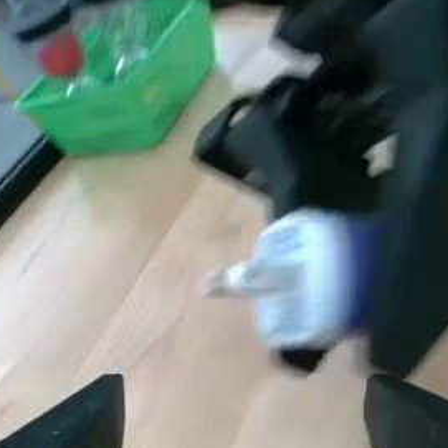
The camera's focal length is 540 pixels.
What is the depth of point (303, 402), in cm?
20.1
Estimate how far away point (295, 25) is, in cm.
15.6
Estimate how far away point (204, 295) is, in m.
0.262
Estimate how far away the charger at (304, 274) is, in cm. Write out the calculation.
Real size ≈ 3.2 cm
Edges: (265, 230), (356, 333)
Size in the image = √((356 - 265)² + (333 - 230)²) = 137 px
Distance = focal length · real size / size in the image = 540 · 3.2 / 137 = 12.6 cm
